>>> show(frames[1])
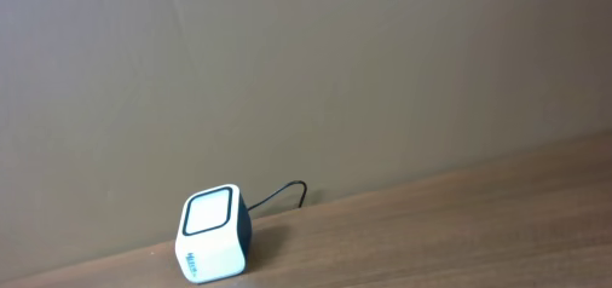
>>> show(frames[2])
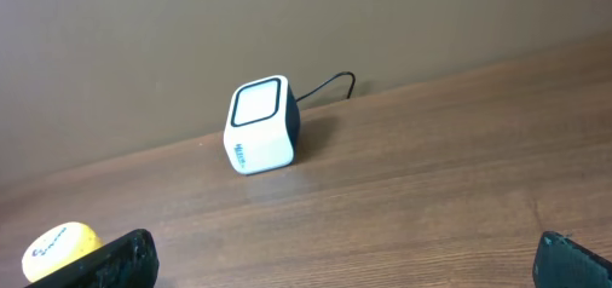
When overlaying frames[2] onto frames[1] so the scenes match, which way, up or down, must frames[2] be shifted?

down

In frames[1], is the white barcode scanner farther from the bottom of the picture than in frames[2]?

no

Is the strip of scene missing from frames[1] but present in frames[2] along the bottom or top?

bottom

